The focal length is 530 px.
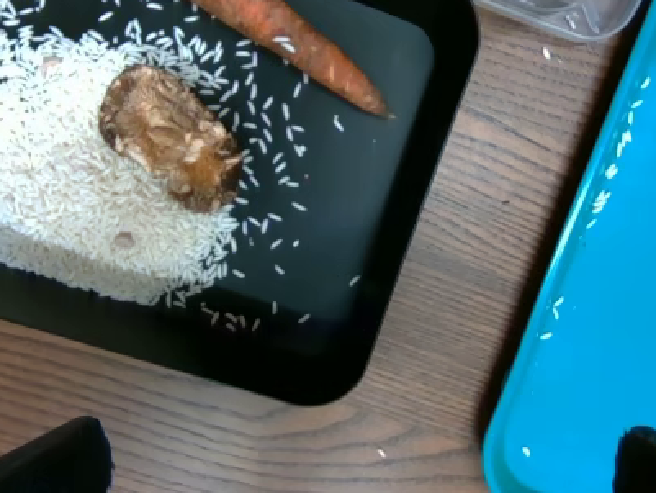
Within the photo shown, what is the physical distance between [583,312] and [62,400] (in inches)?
10.59

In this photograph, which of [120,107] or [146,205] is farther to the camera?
[146,205]

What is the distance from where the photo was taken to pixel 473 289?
0.266m

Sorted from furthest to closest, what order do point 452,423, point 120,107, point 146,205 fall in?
point 452,423, point 146,205, point 120,107

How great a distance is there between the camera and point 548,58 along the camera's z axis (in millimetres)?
249

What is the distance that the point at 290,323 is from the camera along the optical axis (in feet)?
0.871

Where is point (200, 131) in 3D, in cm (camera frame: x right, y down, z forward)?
(-5.4, -4.9, 23.4)

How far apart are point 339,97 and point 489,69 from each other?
0.073 meters

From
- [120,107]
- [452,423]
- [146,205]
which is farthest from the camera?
[452,423]

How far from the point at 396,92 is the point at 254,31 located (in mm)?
69

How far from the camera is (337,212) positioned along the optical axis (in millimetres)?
258

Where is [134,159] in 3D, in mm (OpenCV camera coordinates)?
(-82, -37, 235)

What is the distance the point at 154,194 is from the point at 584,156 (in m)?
0.209

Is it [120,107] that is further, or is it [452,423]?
[452,423]

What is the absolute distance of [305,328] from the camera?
26.6cm

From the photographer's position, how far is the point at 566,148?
255 millimetres

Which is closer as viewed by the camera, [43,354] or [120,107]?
[120,107]

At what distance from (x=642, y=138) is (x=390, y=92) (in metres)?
0.127

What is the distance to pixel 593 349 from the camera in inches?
10.55

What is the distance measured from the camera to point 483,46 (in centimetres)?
24.9

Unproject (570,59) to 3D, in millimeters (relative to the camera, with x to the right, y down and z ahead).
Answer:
(117, -90, 249)

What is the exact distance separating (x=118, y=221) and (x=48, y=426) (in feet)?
0.374

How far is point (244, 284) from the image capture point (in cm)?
26.3
